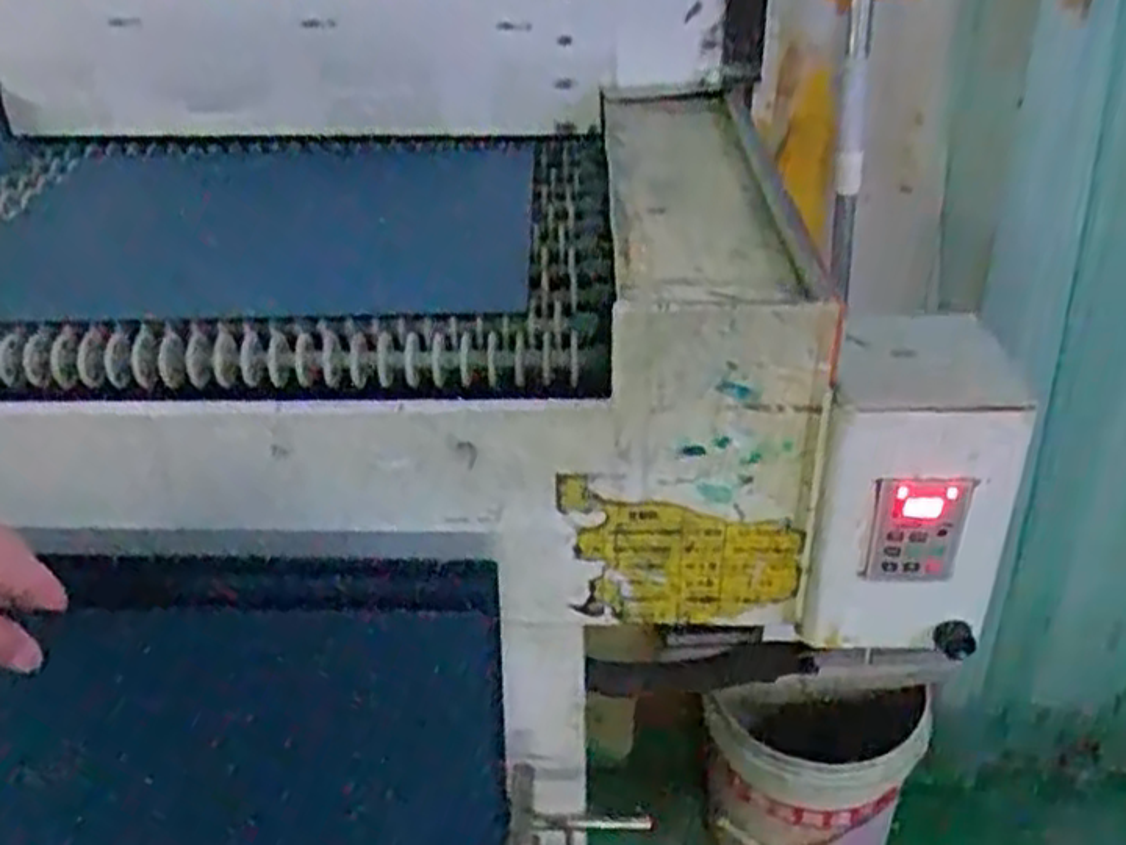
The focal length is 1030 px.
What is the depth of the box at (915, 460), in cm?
69.8
